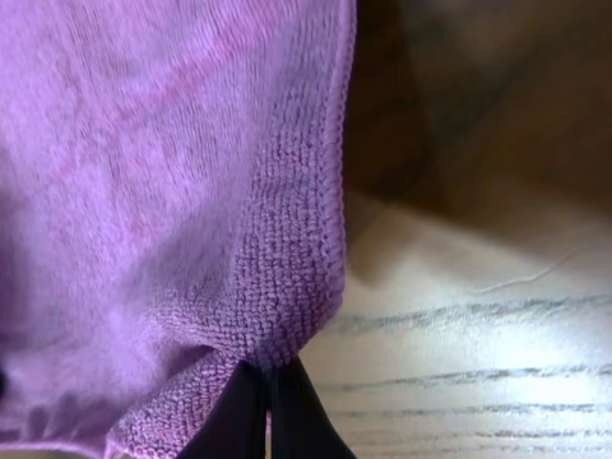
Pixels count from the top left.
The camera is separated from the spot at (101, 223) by 0.203 metres.
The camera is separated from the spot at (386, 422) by 0.152 metres.
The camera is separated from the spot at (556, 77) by 0.102 metres.
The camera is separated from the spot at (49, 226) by 0.233 metres.
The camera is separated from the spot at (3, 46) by 0.215 metres.
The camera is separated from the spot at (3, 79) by 0.223 metres.
